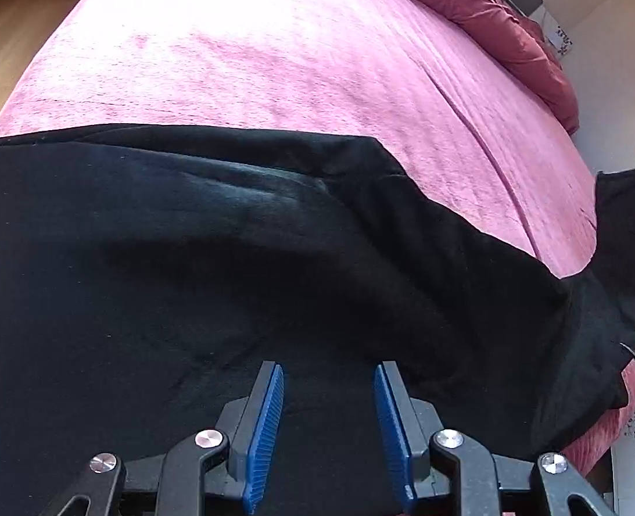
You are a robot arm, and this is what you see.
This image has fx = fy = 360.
Input: Work out whether the pink bed @ 277,43 or the point at 175,500 is the more distant one.
Output: the pink bed @ 277,43
Input: Say the depth of the point at 503,80. Give it in m. A rough figure will do.
Output: 0.90 meters
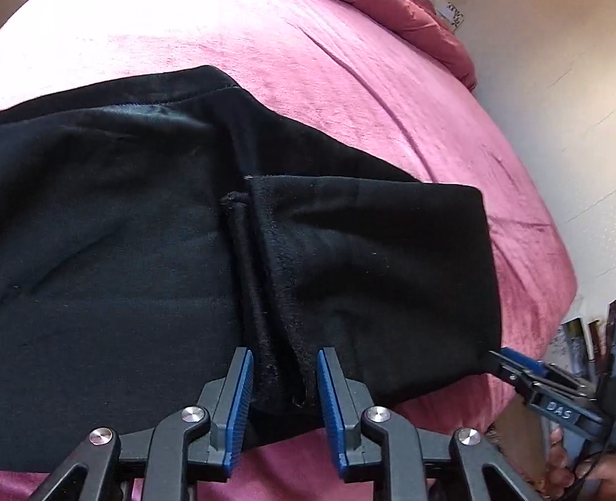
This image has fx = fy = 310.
Input: Work out whether the point at 468,107 or the pants @ 92,249 is the more distant one.
Output: the point at 468,107
Input: Say the depth of the point at 155,118. Give it in m. A rough figure will do.
Output: 0.18 meters
